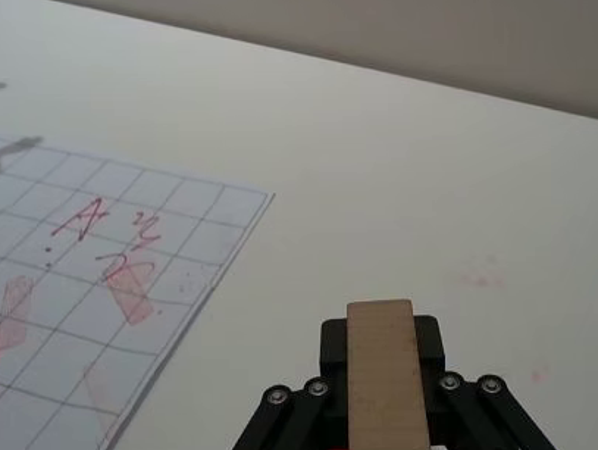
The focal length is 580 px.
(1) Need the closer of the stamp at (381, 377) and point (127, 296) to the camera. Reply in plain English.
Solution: In the comparison between the stamp at (381, 377) and point (127, 296), the closer to the camera is the stamp at (381, 377).
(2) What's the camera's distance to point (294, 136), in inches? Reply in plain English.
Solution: Point (294, 136) is at a depth of 14.8 inches.
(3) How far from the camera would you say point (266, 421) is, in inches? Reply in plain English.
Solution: Point (266, 421) sits 5.4 inches from the camera.
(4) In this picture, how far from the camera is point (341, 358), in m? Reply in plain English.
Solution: In this image, the depth of point (341, 358) is roughly 0.152 metres.
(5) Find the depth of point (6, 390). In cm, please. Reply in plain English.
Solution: From the lens, point (6, 390) is about 25.2 centimetres away.
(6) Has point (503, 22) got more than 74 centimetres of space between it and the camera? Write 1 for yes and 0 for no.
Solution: 0
